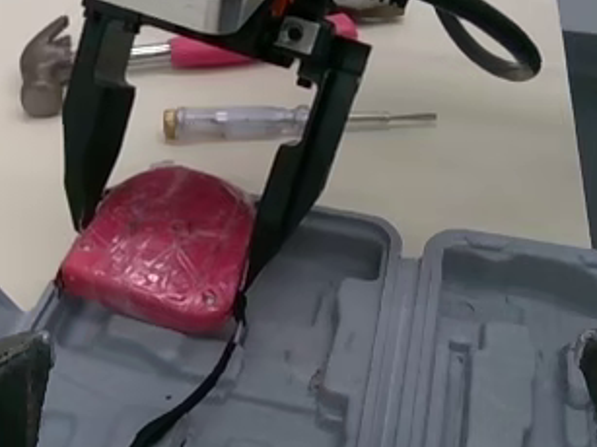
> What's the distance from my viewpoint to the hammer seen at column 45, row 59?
Roughly 38.0 centimetres.
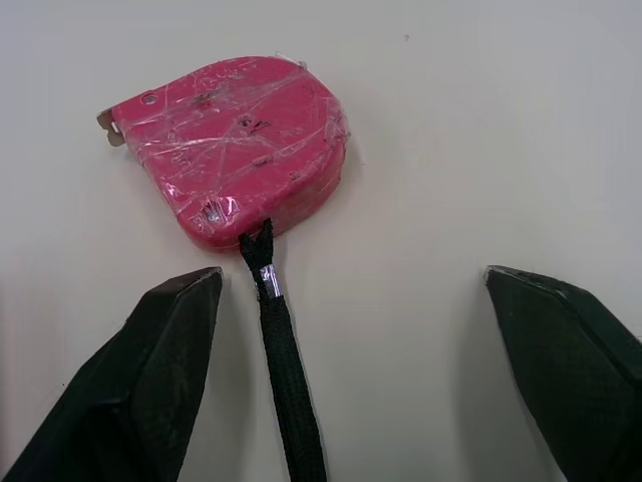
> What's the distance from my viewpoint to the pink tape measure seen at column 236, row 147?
Roughly 10.8 centimetres.
